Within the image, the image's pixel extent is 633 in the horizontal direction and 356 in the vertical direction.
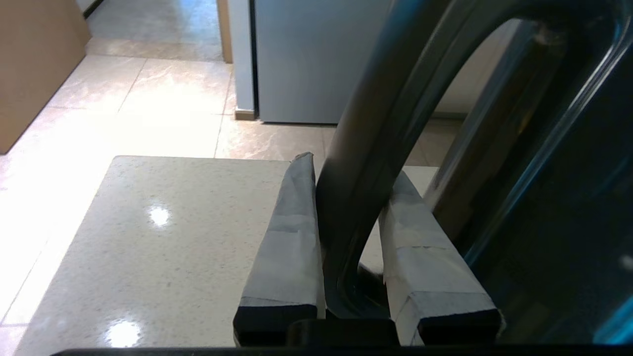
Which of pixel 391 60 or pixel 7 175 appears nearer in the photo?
pixel 391 60

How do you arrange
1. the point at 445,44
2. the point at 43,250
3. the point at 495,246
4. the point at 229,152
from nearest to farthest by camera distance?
the point at 445,44
the point at 495,246
the point at 43,250
the point at 229,152

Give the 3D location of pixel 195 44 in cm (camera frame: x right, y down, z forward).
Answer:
(-104.3, -118.3, 272.2)

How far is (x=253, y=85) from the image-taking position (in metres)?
1.830

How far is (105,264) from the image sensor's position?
428mm

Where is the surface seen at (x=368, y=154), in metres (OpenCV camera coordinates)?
(0.016, -0.009, 0.099)

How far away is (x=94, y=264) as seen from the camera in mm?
427

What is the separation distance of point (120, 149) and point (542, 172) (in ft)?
6.926

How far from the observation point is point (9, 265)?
1.336 meters

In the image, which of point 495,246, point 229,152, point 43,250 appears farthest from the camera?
point 229,152

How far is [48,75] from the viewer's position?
208.1cm

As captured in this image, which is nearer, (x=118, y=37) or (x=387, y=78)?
(x=387, y=78)

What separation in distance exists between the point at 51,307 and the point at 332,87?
1.684 metres

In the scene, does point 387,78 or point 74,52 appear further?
point 74,52

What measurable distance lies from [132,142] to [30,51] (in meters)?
0.848

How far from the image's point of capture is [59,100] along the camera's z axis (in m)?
2.073

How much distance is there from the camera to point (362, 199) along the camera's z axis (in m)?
0.105

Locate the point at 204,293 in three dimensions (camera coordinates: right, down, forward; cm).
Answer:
(-14.9, 14.8, 42.2)

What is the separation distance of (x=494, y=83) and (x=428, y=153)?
194.1 cm

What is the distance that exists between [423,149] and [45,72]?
247.7cm

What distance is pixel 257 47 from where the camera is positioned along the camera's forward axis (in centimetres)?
165.1

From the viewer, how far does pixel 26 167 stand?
168.5 cm

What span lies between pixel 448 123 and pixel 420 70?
2282 mm
